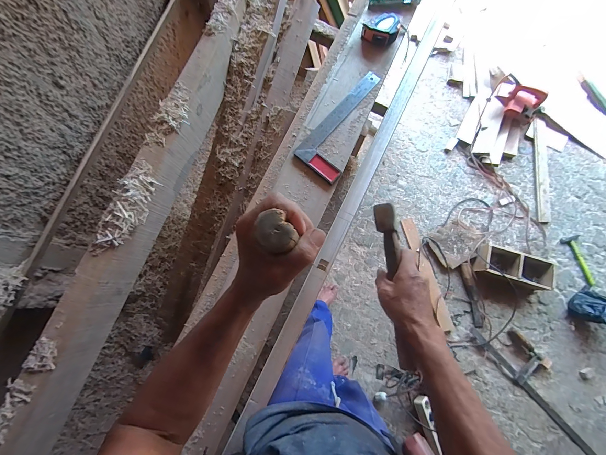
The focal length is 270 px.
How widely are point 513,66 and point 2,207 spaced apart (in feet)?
7.289

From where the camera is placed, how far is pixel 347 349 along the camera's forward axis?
1.198 meters

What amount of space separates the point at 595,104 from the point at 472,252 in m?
1.082

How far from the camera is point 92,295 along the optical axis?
0.588 metres

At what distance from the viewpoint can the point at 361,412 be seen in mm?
640

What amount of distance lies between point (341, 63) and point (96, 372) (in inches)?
55.46

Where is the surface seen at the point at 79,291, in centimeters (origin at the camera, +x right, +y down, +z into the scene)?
(-48.3, 13.7, 58.6)

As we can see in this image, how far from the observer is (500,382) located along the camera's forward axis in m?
1.154

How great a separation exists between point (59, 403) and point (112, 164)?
0.684 metres

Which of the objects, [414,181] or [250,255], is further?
[414,181]

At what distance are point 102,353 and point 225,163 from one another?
924 mm

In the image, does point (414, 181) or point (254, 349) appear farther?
point (414, 181)

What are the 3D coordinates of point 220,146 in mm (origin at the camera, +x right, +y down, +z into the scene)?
(-260, -254, 853)

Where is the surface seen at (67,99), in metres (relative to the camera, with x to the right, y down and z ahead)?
(-0.608, -0.331, 0.702)

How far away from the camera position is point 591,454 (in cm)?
110.0

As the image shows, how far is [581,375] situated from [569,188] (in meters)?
0.845

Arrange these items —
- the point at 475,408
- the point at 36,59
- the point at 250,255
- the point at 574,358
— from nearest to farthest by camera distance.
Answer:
1. the point at 250,255
2. the point at 475,408
3. the point at 36,59
4. the point at 574,358

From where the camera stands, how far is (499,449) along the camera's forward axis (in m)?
0.292

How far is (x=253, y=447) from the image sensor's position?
0.408 m

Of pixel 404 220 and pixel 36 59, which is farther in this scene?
pixel 404 220

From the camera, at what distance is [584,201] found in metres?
1.314

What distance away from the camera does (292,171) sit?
2.131 ft

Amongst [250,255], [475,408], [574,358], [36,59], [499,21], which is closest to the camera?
[250,255]
